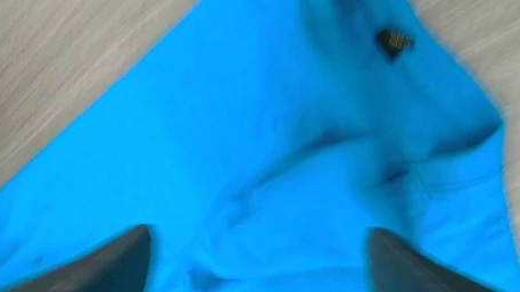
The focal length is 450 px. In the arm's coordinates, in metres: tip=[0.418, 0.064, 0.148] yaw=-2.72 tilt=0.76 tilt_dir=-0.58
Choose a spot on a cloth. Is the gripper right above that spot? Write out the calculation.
Cloth: at (277, 139)
Going straight down, the gripper lands at: (358, 165)
Offset right in the image ≈ -0.055 m
Offset up in the image ≈ 0.010 m
Image right, in the arm's axes = (cos(yaw), sin(yaw)) = (cos(-2.72), sin(-2.72)) = (-0.912, -0.409)
Image up, in the arm's axes = (-sin(yaw), cos(yaw)) = (0.409, -0.912)
Move = offset right × image right + offset up × image up = -0.055 × (-0.912, -0.409) + 0.010 × (0.409, -0.912) = (0.054, 0.013) m
Target = tip + move = (0.418, 0.064) + (0.054, 0.013) = (0.472, 0.077) m
Distance to move = √(0.054² + 0.013²) = 0.056 m
Lined up (within 0.02 m)? 0.056 ≥ 0.02, so no
